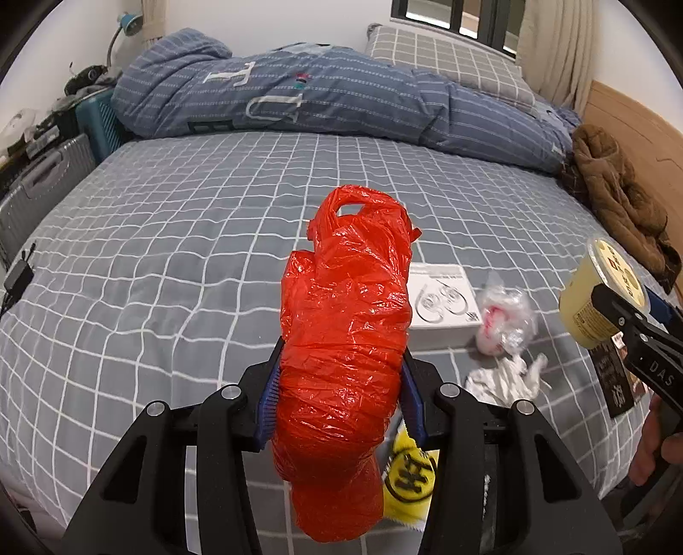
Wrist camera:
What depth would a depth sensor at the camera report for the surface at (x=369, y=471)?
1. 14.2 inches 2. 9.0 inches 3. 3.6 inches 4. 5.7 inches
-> 3. 3.6 inches
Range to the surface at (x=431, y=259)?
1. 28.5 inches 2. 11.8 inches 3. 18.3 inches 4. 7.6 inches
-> 2. 11.8 inches
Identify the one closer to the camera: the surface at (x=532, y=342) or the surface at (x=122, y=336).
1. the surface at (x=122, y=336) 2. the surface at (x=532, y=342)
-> 1. the surface at (x=122, y=336)
